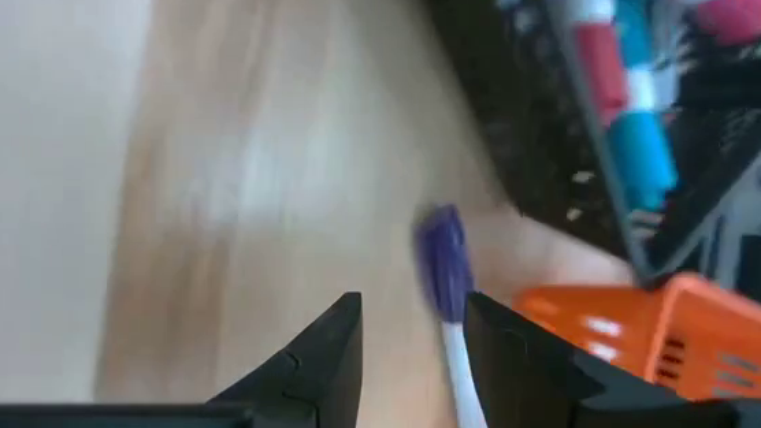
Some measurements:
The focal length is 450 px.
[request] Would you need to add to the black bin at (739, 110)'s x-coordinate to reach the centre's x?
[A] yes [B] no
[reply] B
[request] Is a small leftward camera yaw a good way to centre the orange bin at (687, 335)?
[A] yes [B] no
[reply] B
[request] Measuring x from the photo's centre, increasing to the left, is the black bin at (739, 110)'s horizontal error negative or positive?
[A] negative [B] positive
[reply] A
